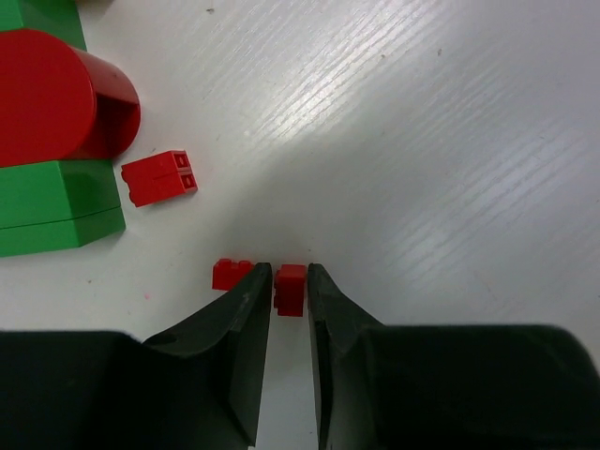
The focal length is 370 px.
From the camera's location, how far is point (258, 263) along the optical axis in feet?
0.471

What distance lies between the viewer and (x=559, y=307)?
0.498 ft

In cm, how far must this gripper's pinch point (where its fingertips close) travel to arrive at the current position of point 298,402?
6.1

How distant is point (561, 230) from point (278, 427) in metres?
0.146

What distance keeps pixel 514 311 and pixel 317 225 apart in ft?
0.298

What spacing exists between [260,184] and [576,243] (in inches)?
5.08

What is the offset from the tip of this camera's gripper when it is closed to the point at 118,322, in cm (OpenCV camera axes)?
(-7.2, 2.3, 0.5)

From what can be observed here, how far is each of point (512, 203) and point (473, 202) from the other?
0.015 metres

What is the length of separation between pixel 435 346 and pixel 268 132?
0.118m

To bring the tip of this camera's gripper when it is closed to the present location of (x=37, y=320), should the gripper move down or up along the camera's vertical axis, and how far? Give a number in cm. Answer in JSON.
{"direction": "down", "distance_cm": 2.2}

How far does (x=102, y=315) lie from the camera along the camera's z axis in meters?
0.154

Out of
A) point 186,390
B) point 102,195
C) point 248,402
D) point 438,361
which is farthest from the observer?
point 102,195

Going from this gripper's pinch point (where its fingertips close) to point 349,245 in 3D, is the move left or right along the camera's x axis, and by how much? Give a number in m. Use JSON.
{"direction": "right", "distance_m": 0.024}

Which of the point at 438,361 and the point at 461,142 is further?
the point at 461,142

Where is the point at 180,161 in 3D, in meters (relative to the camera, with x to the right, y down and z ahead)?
(-0.044, -0.025, 0.132)

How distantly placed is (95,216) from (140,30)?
0.226ft

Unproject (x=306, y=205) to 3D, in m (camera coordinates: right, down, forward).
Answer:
(0.001, -0.009, 0.144)

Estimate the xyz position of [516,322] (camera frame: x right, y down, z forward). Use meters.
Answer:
(0.090, 0.039, 0.153)

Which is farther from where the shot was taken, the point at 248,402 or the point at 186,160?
the point at 186,160

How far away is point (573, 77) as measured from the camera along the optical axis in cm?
13.4

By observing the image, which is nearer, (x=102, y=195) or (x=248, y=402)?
(x=248, y=402)

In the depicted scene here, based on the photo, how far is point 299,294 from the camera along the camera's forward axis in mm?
139

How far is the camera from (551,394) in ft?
0.098

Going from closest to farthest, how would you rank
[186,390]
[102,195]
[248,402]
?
1. [186,390]
2. [248,402]
3. [102,195]

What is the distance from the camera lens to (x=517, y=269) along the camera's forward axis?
0.487 ft

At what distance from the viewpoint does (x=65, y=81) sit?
0.105m

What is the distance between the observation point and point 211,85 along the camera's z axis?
135 millimetres
